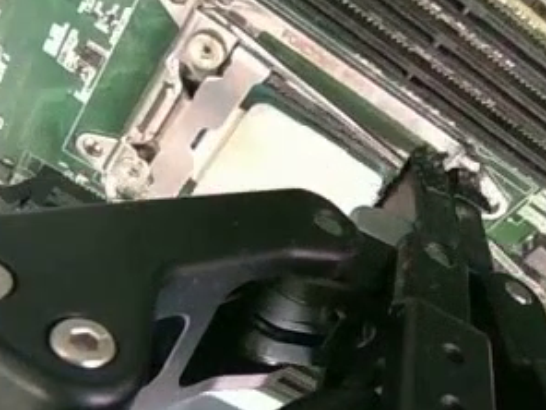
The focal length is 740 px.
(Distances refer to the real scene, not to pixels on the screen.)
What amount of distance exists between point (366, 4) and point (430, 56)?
1.9cm

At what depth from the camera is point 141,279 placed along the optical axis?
0.276 feet

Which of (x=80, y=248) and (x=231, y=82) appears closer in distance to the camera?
(x=80, y=248)

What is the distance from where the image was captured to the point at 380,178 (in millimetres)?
184

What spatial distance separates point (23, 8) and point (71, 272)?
0.415 feet

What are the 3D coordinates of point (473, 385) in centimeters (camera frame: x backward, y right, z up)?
(-8.3, 2.4, -2.1)

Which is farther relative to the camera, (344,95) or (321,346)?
(344,95)

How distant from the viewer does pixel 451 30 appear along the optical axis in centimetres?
16.2

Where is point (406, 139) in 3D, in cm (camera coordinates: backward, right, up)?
(-18.2, 3.4, 1.6)

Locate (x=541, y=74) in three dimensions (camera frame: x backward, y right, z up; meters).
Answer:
(-0.160, 0.060, 0.029)

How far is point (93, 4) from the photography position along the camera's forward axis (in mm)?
183

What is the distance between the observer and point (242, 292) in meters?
0.107

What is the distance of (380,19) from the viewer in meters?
0.163

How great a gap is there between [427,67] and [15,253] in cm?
11.4

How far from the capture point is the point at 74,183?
221 mm

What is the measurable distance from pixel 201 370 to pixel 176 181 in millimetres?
105

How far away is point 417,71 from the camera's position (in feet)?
0.549

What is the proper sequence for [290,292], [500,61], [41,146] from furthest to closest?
1. [41,146]
2. [500,61]
3. [290,292]

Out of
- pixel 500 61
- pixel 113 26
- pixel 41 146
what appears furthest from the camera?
pixel 41 146

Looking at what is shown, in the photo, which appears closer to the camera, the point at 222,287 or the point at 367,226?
the point at 222,287

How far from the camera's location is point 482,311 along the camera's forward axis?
113mm

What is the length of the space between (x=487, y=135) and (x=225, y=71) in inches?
2.54
